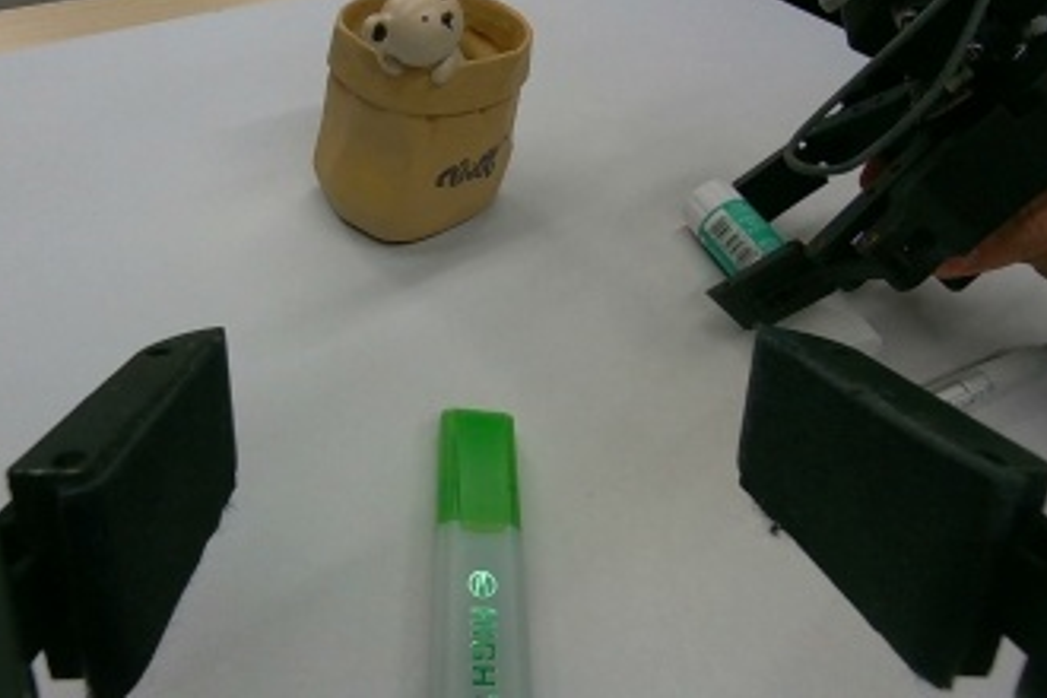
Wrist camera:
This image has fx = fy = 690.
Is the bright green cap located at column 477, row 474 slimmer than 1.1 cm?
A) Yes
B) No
B
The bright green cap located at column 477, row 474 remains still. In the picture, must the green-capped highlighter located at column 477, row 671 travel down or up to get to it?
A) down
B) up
B
